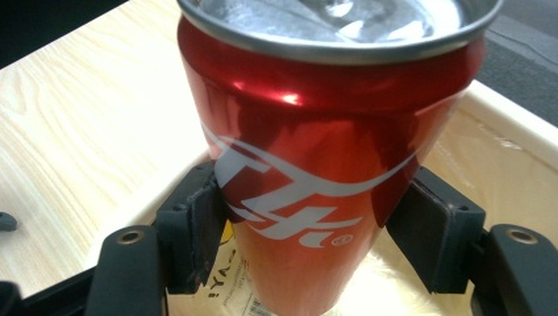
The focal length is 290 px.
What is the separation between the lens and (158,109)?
29.9 cm

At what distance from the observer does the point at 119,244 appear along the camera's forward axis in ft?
0.200

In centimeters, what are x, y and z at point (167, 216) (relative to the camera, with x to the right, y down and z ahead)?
(-2.6, 1.4, 6.7)

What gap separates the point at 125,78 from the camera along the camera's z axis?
1.049 ft

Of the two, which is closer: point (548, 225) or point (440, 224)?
point (440, 224)

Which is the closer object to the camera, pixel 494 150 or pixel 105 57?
pixel 494 150

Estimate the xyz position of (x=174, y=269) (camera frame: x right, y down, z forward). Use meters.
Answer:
(-0.026, 0.027, 0.070)

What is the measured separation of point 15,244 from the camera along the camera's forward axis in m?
0.239

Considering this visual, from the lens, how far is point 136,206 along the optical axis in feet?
0.287

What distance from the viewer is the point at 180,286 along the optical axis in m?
0.071

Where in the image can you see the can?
(309, 163)

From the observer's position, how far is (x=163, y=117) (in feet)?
0.967

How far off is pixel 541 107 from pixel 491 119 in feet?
4.355

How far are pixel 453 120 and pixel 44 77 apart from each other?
403mm

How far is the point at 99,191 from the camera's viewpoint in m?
0.259

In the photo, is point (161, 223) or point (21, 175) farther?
point (21, 175)

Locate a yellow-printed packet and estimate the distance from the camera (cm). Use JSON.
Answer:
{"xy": [227, 279], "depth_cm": 20.7}

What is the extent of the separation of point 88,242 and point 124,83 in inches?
6.81
